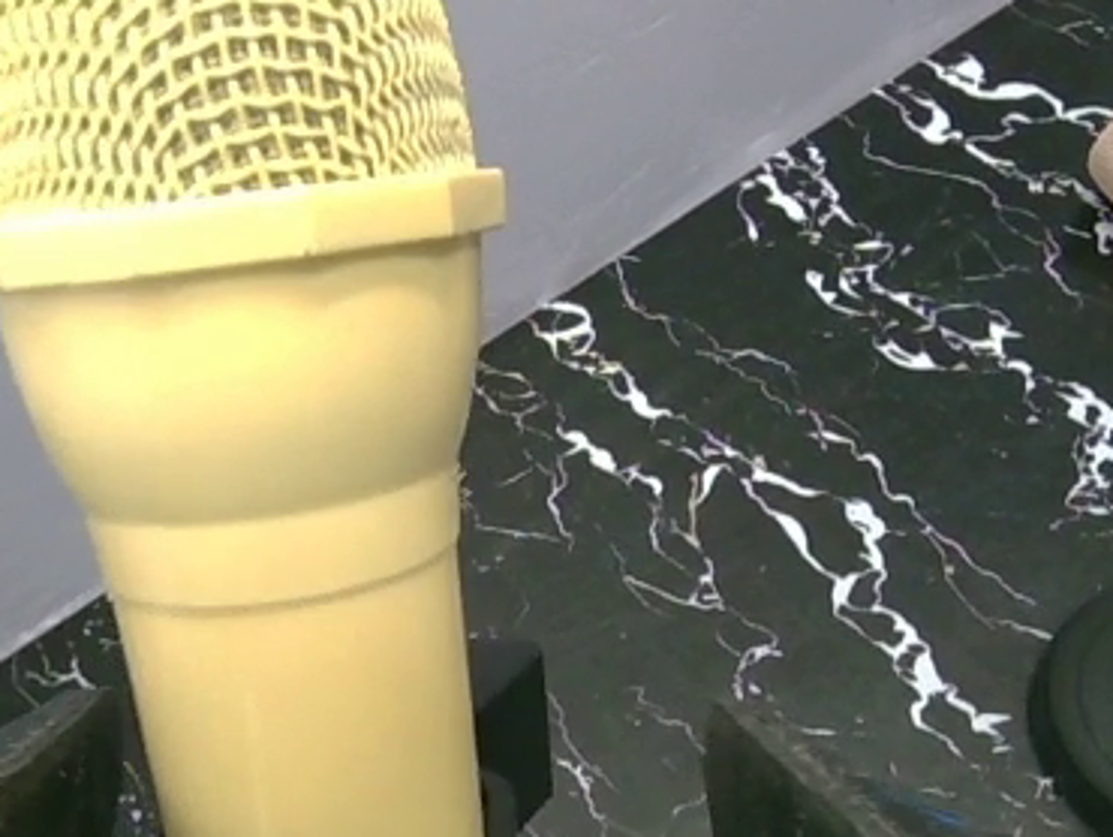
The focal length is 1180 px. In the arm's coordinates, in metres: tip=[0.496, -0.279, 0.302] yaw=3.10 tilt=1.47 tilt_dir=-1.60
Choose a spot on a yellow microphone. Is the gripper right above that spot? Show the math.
Yellow microphone: pixel (230, 200)
Going straight down, the gripper lands at: (411, 722)
Error right in the image: about -0.001 m
Error up in the image: about 0.007 m
Image right, in the arm's axes = (cos(yaw), sin(yaw)) = (cos(3.10), sin(3.10)) = (-0.999, 0.042)
Image up, in the arm's axes = (-sin(yaw), cos(yaw)) = (-0.042, -0.999)
Move = error right * image right + error up * image up = -0.001 * (-0.999, 0.042) + 0.007 * (-0.042, -0.999) = (0.001, -0.007) m
New position = tip + move = (0.496, -0.279) + (0.001, -0.007) = (0.497, -0.286) m
Length of the move = sqrt(0.001^2 + (-0.007)^2) = 0.007 m
Lined up (within 0.02 m)? 0.007 < 0.02, so yes
